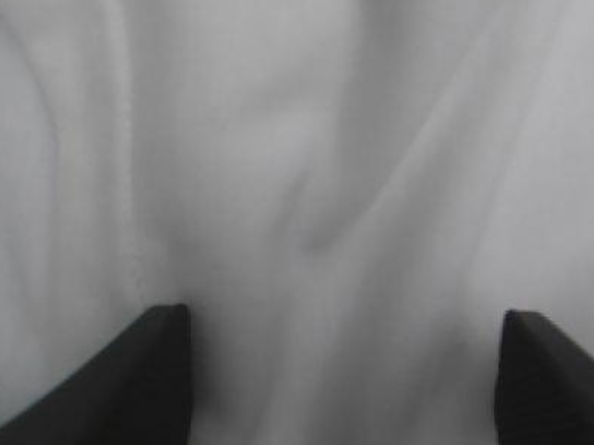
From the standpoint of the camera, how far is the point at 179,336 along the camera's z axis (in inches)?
4.53

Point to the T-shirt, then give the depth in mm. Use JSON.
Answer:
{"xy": [339, 67], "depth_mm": 119}

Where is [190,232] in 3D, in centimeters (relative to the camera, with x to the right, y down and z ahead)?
(-1.8, 0.2, 12.3)

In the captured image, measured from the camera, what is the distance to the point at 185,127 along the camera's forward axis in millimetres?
119

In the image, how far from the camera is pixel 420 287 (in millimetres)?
124

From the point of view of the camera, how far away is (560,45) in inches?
4.66

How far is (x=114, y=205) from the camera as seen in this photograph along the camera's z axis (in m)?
0.124

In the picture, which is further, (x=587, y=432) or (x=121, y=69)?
(x=121, y=69)

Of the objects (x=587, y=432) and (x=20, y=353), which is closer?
(x=587, y=432)

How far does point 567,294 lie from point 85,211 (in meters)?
0.083

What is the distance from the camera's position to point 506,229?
0.124 meters

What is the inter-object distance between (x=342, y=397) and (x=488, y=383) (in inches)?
1.02

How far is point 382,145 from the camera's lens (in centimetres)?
11.9

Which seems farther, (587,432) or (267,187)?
(267,187)

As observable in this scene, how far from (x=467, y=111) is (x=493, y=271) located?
2.8 centimetres

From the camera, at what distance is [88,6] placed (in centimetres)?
11.9

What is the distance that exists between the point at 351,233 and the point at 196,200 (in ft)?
0.086

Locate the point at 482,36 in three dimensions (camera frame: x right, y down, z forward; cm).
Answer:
(3.0, -3.0, 11.6)
